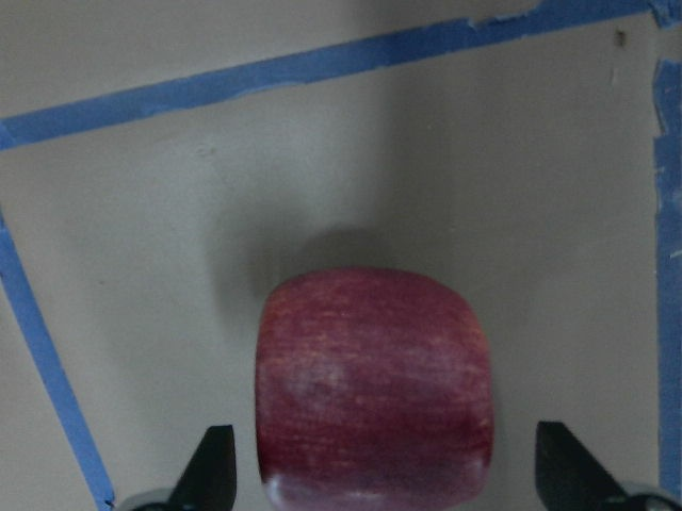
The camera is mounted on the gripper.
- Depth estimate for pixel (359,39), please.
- From the viewpoint of this photo, pixel (359,39) is 15.7 cm away.
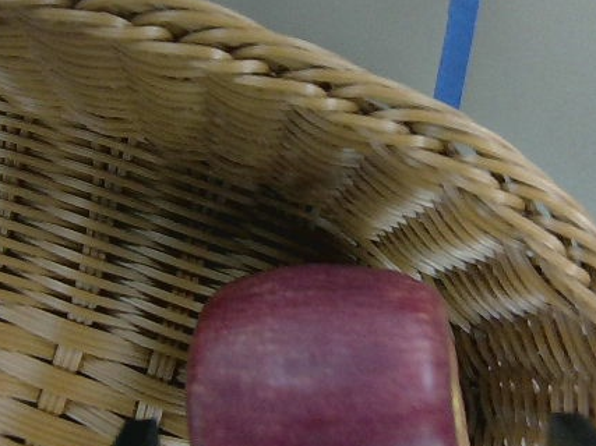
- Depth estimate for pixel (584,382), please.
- From the viewpoint of this photo, pixel (584,382) is 17.6 cm away.
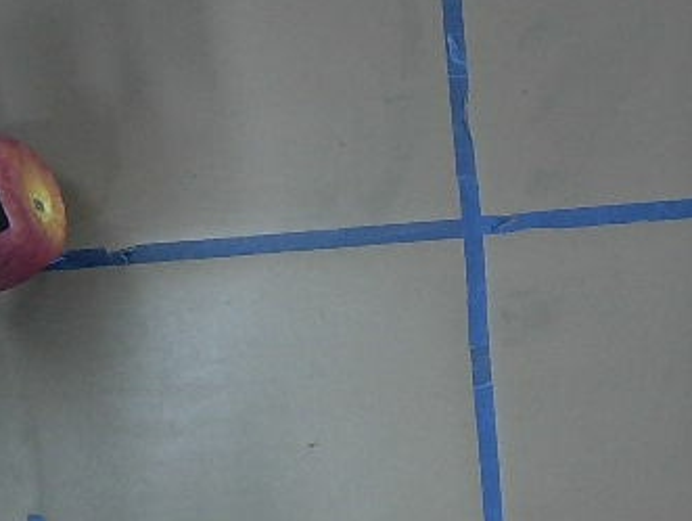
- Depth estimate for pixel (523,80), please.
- From the viewpoint of this photo, pixel (523,80) is 48.2 cm away.
